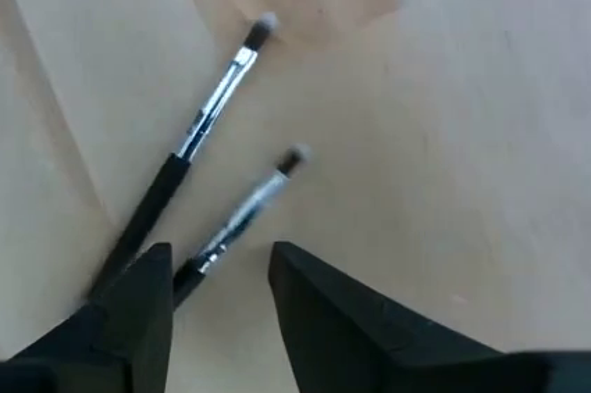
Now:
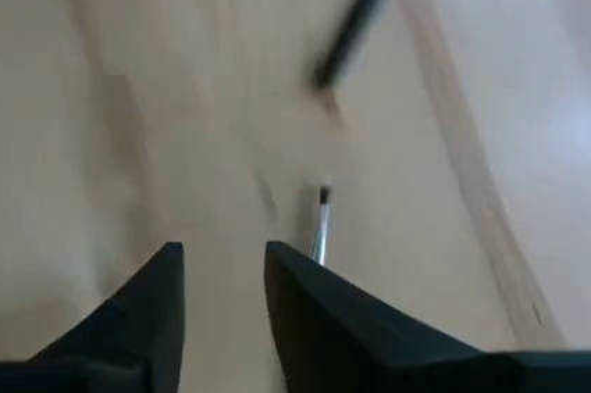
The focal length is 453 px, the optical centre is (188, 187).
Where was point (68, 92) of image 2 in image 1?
out of view
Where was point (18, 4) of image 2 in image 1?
out of view
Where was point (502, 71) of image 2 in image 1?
out of view
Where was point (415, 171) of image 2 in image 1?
out of view
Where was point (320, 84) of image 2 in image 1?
out of view
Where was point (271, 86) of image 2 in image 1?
out of view
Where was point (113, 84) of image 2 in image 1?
out of view
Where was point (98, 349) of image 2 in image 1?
on the gripper
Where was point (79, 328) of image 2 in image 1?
on the gripper
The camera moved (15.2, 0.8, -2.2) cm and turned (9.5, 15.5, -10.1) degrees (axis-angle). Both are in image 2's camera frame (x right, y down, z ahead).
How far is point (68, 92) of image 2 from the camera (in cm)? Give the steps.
Match in image 1: out of view, so can't triangulate
Estimated depth ≈ 14.3 cm
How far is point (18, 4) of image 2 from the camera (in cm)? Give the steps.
Match in image 1: out of view, so can't triangulate
Estimated depth ≈ 14.6 cm
